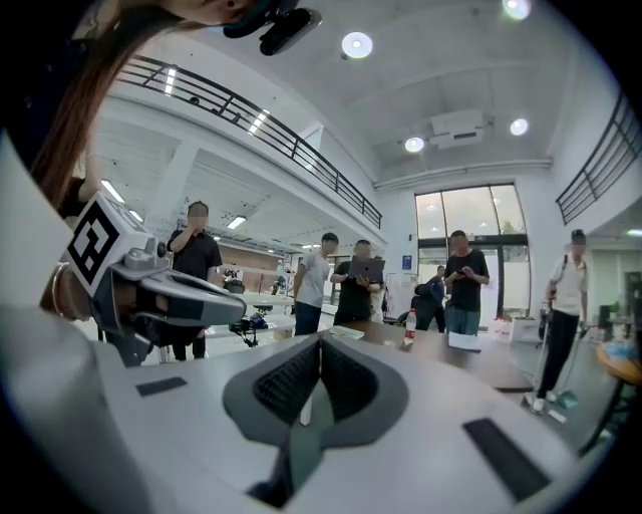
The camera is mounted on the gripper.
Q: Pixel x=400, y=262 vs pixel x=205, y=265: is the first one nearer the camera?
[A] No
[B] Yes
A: A
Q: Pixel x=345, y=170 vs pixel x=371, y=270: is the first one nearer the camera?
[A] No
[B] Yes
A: A
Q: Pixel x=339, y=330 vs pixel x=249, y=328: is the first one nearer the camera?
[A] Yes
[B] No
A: A
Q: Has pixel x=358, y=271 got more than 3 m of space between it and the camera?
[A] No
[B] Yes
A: A
